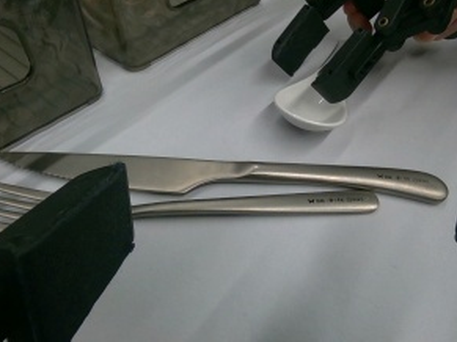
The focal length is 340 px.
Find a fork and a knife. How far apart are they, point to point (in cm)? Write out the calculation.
Fork: at (347, 201), depth ≈ 17.3 cm
Knife: at (159, 174), depth ≈ 17.3 cm
Gap across the image ≈ 9.7 cm
Depth gap = 17.3 − 17.3 = 0.0 cm
Straight-line distance = √(gap across the image² + depth gap²) = √(9.7² + 0.0²) = 9.7 cm
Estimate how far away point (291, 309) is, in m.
0.138
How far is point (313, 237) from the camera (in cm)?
16.1
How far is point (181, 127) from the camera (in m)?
0.200
